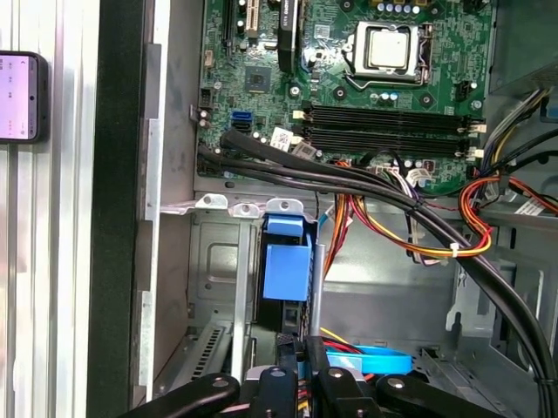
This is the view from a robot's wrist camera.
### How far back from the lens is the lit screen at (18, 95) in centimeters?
30 centimetres

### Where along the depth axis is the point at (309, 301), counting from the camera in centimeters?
18 centimetres

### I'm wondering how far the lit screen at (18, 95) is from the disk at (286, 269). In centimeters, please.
30 centimetres

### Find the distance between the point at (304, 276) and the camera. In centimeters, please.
16 centimetres

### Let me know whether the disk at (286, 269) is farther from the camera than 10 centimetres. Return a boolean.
True

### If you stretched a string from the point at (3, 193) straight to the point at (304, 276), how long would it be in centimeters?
32 centimetres

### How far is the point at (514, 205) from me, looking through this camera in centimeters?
28 centimetres

